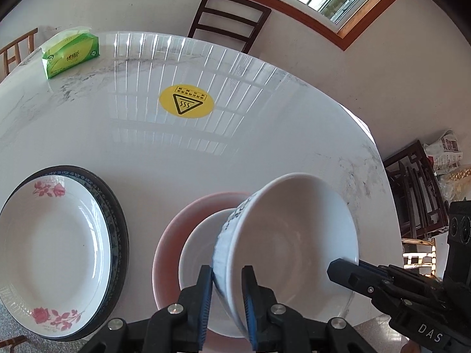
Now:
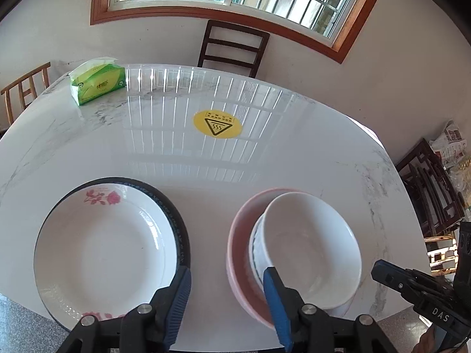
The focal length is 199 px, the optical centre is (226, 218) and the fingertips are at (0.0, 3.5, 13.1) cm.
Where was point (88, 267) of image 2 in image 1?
[37, 263]
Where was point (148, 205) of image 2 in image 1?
[87, 200]
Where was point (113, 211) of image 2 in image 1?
[58, 203]
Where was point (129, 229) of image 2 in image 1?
[72, 224]
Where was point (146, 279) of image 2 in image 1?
[85, 279]
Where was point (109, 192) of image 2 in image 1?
[55, 184]
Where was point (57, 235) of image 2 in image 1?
[11, 230]
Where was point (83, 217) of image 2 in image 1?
[32, 210]
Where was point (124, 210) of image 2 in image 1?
[68, 203]
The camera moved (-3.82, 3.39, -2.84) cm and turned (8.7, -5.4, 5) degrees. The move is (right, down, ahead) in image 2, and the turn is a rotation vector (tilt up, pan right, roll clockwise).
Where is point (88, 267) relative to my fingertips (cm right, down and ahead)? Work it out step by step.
In image 1: (37, 263)
Lens distortion: too large to triangulate
Depth ≈ 17.8 cm
Right of the camera ≈ -15.5 cm
Down from the camera ≈ 5.6 cm
From the fingertips = (right, down, depth) - fingertips = (-15.5, 5.6, 17.8) - (0.0, 3.5, 13.1) = (-15.5, 2.1, 4.7) cm
Would closing now pinch that exact spot? no
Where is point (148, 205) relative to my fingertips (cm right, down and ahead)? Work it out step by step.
In image 1: (87, 200)
Lens distortion: large, but it mostly cancels out here
With the camera's turn undone = (87, 200) rotated by (-8.7, 5.4, -5) degrees = (113, 241)
Shift in y = 241 - 205 = 36 px
Pixels from centre = 241 - 218 = 23 px
Depth = (focal length * move down - pixels from centre * move ahead) / shift = (199 * 3.39 - 23 * (-2.84)) / 36 = (674.61 - (-65.32)) / 36 = 739.93 / 36 = 20.6 cm
Right of the camera ≈ -8.5 cm
Down from the camera ≈ -1.4 cm
From the fingertips = (right, down, depth) - fingertips = (-8.5, -1.4, 20.6) - (0.0, 3.5, 13.1) = (-8.5, -4.9, 7.5) cm
Would closing now pinch that exact spot? no
